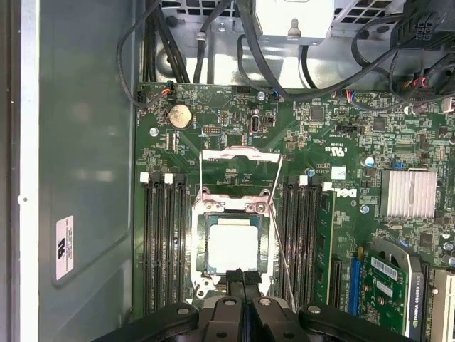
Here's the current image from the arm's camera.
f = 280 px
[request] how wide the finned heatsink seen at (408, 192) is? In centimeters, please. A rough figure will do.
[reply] 5 cm.
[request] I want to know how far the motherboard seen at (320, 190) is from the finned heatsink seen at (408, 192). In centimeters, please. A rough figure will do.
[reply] 8 cm.
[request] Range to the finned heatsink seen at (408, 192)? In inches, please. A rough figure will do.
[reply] 10 in.
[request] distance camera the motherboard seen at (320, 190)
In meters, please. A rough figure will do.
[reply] 0.25 m.
